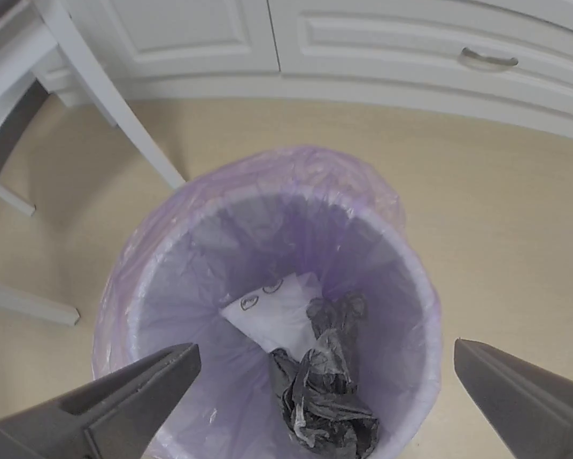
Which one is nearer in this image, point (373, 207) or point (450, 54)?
point (373, 207)

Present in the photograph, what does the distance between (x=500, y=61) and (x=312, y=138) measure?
388mm

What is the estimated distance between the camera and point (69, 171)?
63.4 cm

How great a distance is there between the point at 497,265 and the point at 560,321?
156 millimetres

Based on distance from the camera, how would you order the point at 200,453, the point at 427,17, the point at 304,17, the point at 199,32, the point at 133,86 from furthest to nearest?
1. the point at 133,86
2. the point at 199,32
3. the point at 304,17
4. the point at 427,17
5. the point at 200,453

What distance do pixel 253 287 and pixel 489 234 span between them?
1.322ft

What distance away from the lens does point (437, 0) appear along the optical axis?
0.993 feet

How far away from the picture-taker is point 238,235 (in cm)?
24.3

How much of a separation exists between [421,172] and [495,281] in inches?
9.27

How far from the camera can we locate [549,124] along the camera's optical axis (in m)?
0.433

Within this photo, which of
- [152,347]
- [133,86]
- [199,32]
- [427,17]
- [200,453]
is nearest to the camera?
[200,453]

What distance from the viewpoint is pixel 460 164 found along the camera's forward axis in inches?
18.37

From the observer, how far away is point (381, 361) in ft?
0.682

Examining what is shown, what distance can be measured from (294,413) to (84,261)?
551 millimetres

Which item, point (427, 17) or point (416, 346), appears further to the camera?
point (427, 17)

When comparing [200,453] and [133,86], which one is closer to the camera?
[200,453]

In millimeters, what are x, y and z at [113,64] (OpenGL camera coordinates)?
(-445, 396, -569)

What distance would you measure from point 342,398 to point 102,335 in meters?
0.190

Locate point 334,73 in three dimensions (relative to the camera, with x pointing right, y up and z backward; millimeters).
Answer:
(91, 309, -496)

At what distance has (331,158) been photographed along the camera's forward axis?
0.247 metres

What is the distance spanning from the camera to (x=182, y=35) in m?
0.474

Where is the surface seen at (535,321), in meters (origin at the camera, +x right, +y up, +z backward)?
(0.397, -0.159, -0.335)

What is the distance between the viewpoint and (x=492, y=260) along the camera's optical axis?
389 mm
